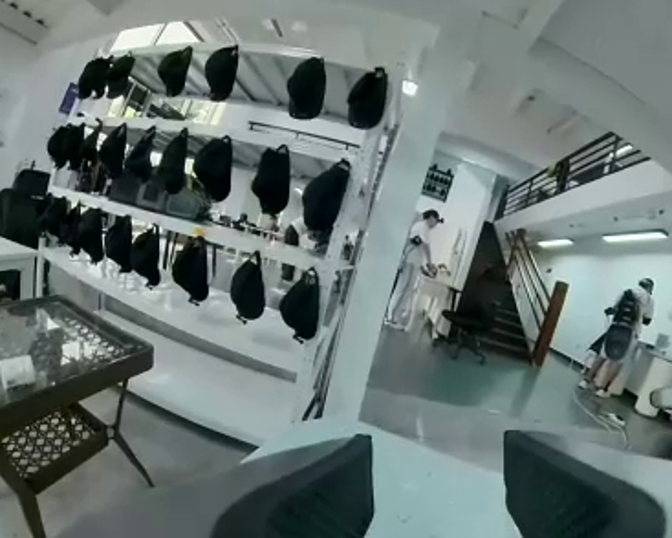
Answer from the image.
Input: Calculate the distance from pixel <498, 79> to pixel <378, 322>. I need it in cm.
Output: About 697.8 centimeters, straight-line.
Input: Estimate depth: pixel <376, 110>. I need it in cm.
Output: Its depth is about 100.2 centimeters.
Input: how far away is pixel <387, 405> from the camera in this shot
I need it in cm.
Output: Around 166.0 centimeters.
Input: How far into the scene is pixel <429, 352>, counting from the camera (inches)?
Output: 105.0 inches from the camera.
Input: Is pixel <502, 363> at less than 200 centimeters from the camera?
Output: Nope
